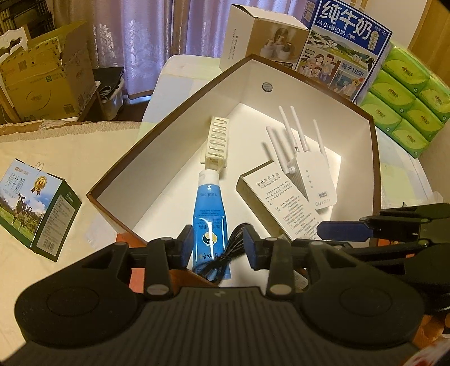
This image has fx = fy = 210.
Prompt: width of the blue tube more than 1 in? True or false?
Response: True.

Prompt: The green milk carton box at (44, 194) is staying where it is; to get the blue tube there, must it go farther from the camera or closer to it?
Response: farther

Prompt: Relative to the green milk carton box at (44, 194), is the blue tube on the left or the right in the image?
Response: right

